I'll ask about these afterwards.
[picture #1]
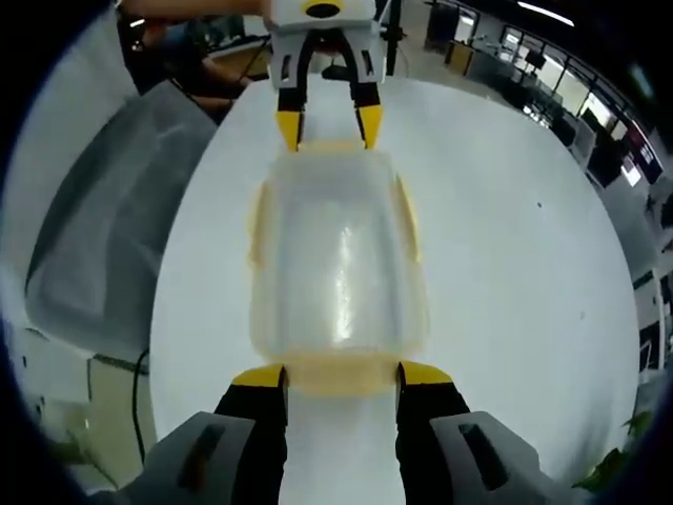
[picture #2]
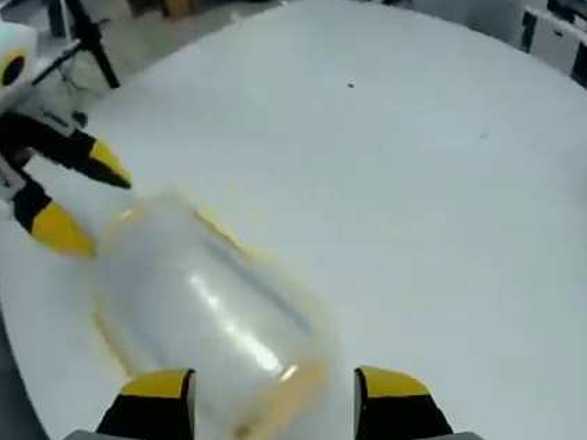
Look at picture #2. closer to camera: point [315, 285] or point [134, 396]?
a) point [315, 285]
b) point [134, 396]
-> b
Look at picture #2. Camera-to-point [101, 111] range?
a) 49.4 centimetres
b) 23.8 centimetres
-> a
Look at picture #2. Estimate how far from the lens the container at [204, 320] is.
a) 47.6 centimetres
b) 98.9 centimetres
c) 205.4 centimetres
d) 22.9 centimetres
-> d
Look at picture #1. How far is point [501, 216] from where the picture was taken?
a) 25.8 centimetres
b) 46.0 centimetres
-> a
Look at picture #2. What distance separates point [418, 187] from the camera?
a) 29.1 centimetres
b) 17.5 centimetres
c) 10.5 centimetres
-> a
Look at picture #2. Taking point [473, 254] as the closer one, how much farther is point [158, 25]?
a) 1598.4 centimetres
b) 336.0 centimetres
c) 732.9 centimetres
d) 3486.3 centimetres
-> b
